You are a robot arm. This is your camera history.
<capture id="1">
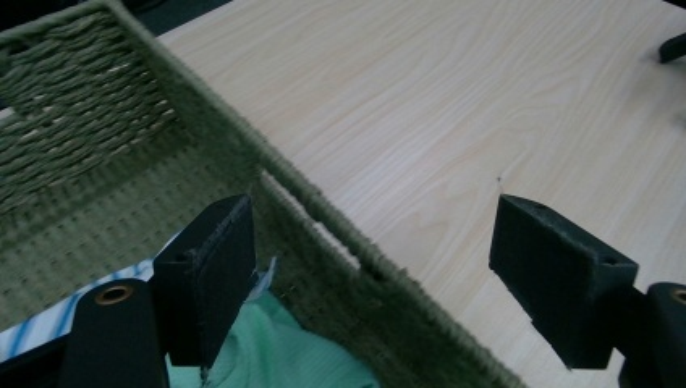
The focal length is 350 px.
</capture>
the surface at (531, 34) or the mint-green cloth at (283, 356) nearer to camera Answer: mint-green cloth at (283, 356)
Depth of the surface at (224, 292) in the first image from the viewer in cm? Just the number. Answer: 7.9
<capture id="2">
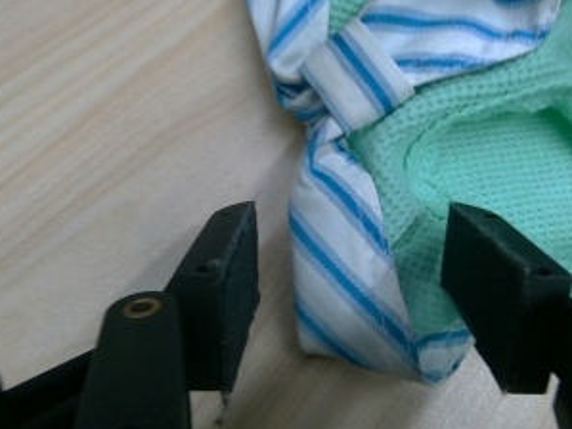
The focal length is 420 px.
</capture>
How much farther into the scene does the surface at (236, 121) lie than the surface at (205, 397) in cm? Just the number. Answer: 2.4
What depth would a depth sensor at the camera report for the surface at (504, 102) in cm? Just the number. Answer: 11.9
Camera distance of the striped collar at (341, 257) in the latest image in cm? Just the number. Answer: 9.1
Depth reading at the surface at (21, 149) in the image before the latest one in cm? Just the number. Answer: 24.4
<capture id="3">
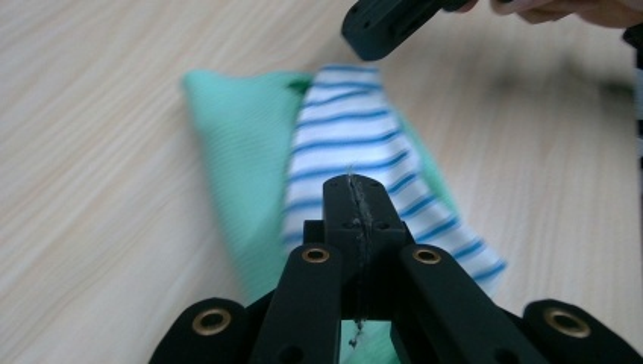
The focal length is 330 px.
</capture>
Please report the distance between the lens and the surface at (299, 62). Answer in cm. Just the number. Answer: 23.0
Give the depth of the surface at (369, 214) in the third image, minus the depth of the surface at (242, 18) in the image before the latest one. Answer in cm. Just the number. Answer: -6.1
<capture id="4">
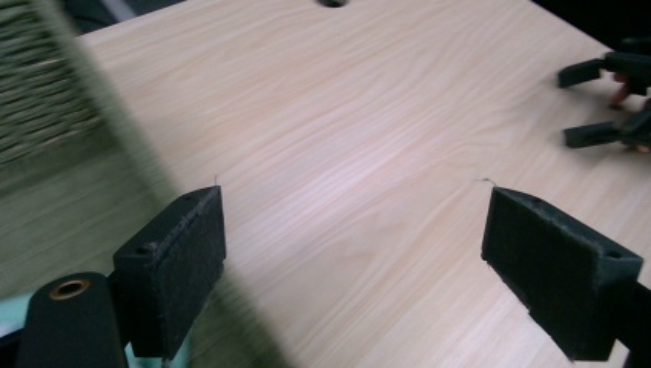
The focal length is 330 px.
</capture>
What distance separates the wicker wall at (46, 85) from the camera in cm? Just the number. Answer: 23.7
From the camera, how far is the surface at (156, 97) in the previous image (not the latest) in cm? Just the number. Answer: 20.0
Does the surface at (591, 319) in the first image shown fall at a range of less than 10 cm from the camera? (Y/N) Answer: Y
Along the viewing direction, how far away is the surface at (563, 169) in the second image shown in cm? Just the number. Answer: 12.4
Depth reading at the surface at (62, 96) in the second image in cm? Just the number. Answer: 13.2
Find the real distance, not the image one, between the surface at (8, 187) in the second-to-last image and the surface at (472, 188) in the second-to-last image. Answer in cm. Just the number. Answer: 25.2
